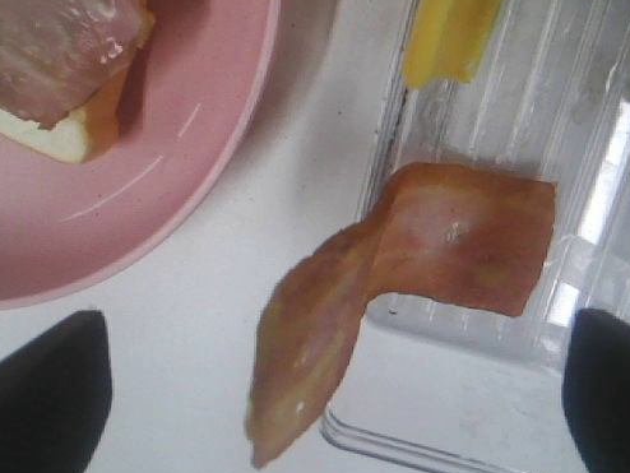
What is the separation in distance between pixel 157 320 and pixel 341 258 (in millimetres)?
116

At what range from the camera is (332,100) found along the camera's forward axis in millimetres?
190

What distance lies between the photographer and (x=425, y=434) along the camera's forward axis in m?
0.224

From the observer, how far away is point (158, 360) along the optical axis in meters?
0.229

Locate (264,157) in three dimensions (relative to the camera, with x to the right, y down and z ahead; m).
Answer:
(-0.016, -0.025, 0.199)

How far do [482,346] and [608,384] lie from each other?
0.106 metres

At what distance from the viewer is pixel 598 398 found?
108mm

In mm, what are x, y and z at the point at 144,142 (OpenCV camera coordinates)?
(-52, -29, 197)

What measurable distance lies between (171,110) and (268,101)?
29mm

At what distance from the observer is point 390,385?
0.219 meters

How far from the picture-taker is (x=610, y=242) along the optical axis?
0.631ft

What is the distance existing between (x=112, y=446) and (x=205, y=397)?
1.68 inches

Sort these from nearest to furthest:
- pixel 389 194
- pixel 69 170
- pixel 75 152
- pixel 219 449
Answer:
pixel 389 194 → pixel 75 152 → pixel 69 170 → pixel 219 449

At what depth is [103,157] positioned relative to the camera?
0.656ft

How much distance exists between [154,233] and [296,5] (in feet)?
0.252

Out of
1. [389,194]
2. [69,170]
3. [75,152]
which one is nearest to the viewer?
[389,194]

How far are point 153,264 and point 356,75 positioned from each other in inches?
3.64

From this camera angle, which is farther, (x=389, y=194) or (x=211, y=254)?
(x=211, y=254)

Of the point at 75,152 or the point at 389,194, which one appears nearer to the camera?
the point at 389,194

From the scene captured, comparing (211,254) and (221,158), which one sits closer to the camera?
(221,158)

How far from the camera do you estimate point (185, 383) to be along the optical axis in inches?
9.07

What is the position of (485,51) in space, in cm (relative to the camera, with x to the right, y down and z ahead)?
(4.9, -5.3, 18.0)

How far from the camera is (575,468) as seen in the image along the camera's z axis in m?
0.220
